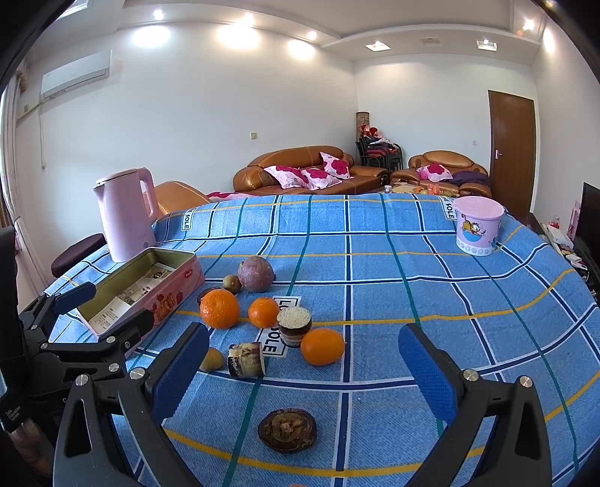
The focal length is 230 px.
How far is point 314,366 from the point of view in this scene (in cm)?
19.8

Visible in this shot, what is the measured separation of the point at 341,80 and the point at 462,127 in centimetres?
233.9

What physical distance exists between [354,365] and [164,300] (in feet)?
0.819

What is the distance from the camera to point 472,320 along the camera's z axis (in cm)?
21.1

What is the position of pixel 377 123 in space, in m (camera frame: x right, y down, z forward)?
(1.435, -2.591, 3.717)

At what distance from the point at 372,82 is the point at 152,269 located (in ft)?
15.847

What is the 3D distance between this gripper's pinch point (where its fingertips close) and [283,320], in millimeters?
95

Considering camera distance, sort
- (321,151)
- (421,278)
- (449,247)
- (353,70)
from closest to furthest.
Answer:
(421,278) → (449,247) → (321,151) → (353,70)

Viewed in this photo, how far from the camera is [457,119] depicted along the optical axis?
8.828 feet

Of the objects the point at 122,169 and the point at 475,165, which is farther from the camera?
the point at 475,165

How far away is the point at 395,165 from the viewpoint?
3.569 m

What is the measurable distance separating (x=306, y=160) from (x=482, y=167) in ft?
9.165

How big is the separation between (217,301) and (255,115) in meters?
2.948

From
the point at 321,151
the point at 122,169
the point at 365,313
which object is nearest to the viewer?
the point at 365,313

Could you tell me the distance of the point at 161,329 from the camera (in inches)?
9.86

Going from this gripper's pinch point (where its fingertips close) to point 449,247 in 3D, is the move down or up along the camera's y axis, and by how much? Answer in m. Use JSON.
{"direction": "up", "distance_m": 0.056}

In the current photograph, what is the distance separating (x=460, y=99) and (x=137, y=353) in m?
4.585

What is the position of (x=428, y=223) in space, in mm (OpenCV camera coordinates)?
(260, -72, 421)

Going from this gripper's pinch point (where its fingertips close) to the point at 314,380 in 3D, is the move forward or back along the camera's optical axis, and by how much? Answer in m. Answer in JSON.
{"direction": "forward", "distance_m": 0.054}

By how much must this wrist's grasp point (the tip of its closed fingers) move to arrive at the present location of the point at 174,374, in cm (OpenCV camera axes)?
(-5.0, 0.8, -5.9)

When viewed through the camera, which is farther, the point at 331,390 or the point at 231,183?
the point at 231,183

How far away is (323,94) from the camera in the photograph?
311.7 cm

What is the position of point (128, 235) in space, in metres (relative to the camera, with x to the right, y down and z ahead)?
(-0.419, -0.054, 0.434)

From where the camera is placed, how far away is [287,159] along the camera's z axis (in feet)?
8.844

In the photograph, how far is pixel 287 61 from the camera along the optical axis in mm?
2451

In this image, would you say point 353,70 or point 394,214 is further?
point 353,70

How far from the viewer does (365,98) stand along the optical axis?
3626mm
